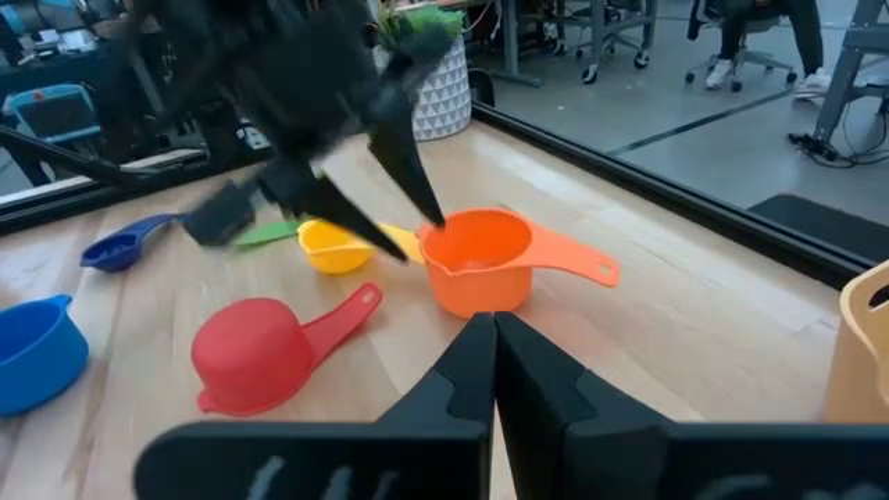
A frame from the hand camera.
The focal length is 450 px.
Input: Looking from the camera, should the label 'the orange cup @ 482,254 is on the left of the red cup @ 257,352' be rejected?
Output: yes
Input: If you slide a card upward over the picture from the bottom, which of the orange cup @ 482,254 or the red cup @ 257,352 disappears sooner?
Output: the red cup
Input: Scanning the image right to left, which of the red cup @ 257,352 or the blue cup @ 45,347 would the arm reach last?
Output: the blue cup
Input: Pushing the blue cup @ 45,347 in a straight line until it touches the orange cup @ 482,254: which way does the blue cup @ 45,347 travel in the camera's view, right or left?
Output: right
